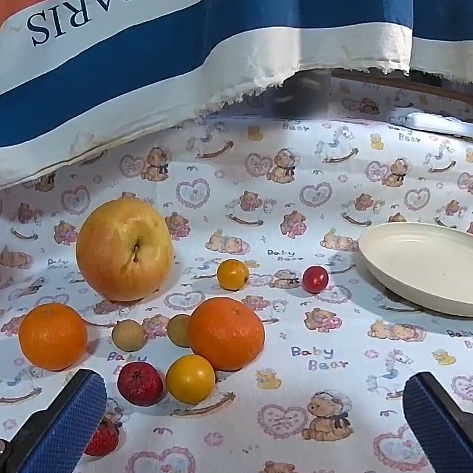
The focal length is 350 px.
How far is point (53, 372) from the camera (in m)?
0.21
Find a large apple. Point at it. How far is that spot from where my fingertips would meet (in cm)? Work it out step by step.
Where the fingertips would meet: pixel (251, 362), depth ≈ 13.1 cm
Large apple: pixel (123, 249), depth ≈ 25.9 cm
Forward = object depth - fingertip depth = 25.9 - 13.1 = 12.8 cm
Right of the fingertips ≈ -9.9 cm
Down from the fingertips ≈ -5.1 cm
Total distance = √(forward² + right² + down²) = √(12.8² + (-9.9)² + (-5.1)²) = 17.0 cm
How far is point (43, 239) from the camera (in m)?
0.36
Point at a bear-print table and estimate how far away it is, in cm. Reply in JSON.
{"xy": [289, 468], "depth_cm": 16.0}
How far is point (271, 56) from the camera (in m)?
0.23
